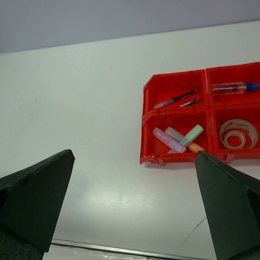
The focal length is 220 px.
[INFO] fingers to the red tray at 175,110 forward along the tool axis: 29.3 cm
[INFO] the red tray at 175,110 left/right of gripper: right
